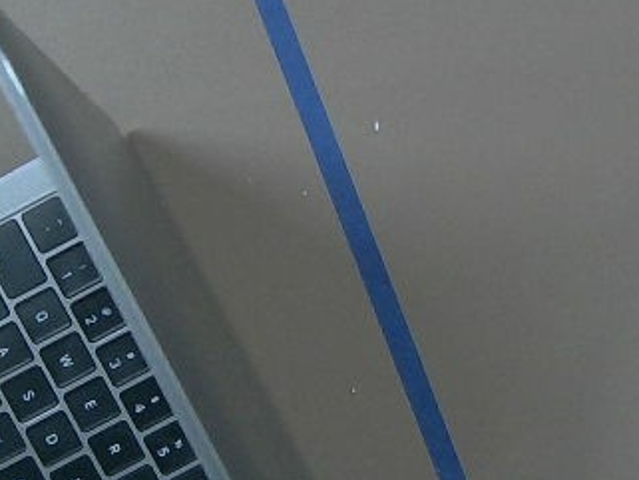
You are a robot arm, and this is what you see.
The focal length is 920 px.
**Question:** What's the z-distance of the surface at 425,218 from the camera? A rough figure will do.
**Answer:** 0.36 meters.

**Question:** Depth of the surface at 160,208 from the viewer? A rough figure will do.
**Answer:** 0.36 meters.

**Question:** Estimate the distance between the camera and the surface at 287,327. A rough figure will do.
**Answer:** 0.37 meters.

**Question:** Tell me the distance between the camera and the surface at 116,2. A rough figure will do.
**Answer:** 0.36 meters.

